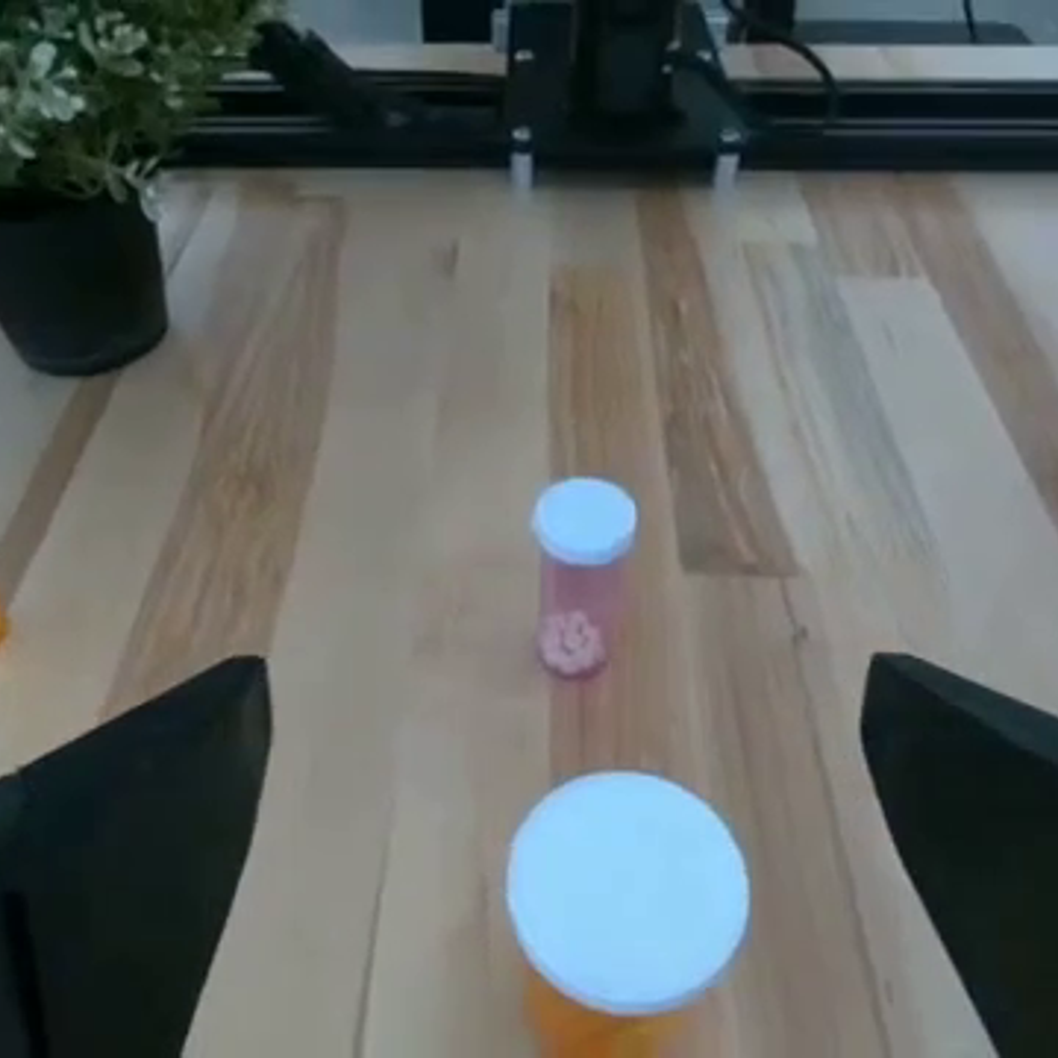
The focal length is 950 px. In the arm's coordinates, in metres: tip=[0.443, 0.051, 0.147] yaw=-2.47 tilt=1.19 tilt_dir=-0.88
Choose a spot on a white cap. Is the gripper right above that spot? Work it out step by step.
White cap: at (630, 886)
Where the gripper would land: (554, 1001)
Gap right in the image ≈ 0.016 m
Gap up in the image ≈ 0.020 m
Image right, in the arm's axes = (cos(yaw), sin(yaw)) = (cos(-2.47), sin(-2.47)) = (-0.783, -0.622)
Image up, in the arm's axes = (-sin(yaw), cos(yaw)) = (0.622, -0.783)
Move = gap right · image right + gap up · image up = 0.016 · (-0.783, -0.622) + 0.020 · (0.622, -0.783) = (0.000, -0.026) m
Target = tip + move = (0.443, 0.051) + (0.000, -0.026) = (0.443, 0.025) m
Length of the move = √(0.000² + (-0.026)²) = 0.026 m
Lined up (within 0.02 m)? 0.026 ≥ 0.02, so no
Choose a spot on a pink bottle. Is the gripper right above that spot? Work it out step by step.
Pink bottle: at (583, 518)
Where the gripper would land: (554, 1001)
Gap right in the image ≈ 0.014 m
Gap up in the image ≈ 0.122 m
Image right, in the arm's axes = (cos(yaw), sin(yaw)) = (cos(-2.47), sin(-2.47)) = (-0.783, -0.622)
Image up, in the arm's axes = (-sin(yaw), cos(yaw)) = (0.622, -0.783)
Move = gap right · image right + gap up · image up = 0.014 · (-0.783, -0.622) + 0.122 · (0.622, -0.783) = (0.065, -0.104) m
Target = tip + move = (0.443, 0.051) + (0.065, -0.104) = (0.508, -0.053) m
Length of the move = √(0.065² + (-0.104)²) = 0.123 m
Lined up (within 0.02 m)? 0.123 ≥ 0.02, so no
